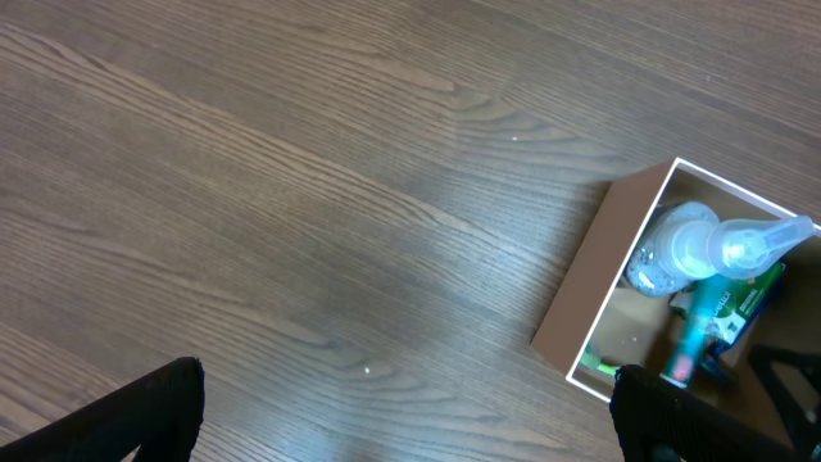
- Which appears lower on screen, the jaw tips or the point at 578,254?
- In the image, the jaw tips appear lower than the point at 578,254.
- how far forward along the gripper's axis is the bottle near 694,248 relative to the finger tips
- Around 0.168m forward.
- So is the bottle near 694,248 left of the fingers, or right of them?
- Should be right.
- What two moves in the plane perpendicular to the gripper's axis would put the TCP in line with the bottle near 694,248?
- Go 0.185m right and 0.056m down.
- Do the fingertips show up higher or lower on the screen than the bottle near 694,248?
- In the frame, the fingertips appear lower than the bottle near 694,248.
